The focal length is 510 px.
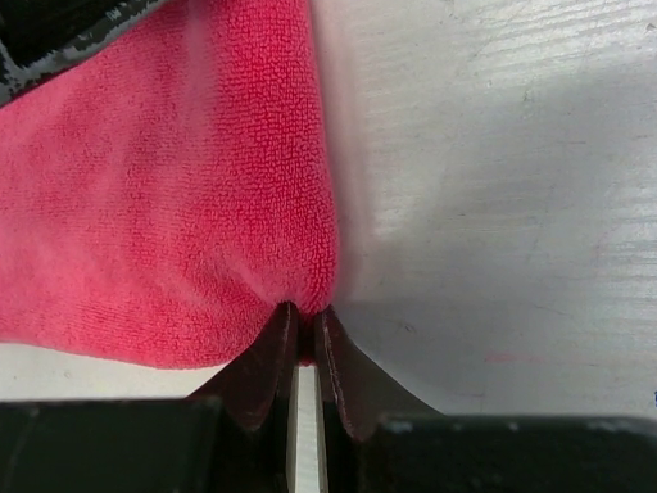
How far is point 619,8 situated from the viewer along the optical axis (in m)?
0.104

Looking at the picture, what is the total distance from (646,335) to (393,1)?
0.321 ft

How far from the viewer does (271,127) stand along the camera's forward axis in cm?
13.2

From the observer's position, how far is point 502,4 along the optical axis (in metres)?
0.112

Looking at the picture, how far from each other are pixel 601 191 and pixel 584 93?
0.022m

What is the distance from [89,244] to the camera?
0.565 ft

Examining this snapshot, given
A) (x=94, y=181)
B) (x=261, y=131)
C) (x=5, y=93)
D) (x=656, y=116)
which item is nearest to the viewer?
(x=5, y=93)

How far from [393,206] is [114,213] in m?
0.092

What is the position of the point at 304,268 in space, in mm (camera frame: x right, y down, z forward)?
(-7, 6, 137)

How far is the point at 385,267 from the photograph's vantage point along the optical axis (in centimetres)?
14.0

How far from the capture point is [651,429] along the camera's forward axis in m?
0.034

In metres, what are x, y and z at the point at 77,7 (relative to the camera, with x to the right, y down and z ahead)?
(-0.044, -0.042, 0.087)

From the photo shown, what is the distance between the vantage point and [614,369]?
122mm

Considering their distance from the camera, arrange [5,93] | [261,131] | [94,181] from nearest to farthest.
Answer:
[5,93] → [261,131] → [94,181]

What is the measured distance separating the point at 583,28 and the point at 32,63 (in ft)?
0.355

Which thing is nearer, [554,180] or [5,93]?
[5,93]

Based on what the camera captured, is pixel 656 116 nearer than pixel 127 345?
Yes

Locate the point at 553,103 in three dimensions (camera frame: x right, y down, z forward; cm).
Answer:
(5.0, -3.2, 11.3)

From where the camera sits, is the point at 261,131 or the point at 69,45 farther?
the point at 261,131

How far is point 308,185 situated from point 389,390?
6.5 cm

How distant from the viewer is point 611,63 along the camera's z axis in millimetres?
107

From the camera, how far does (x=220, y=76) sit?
0.438 ft
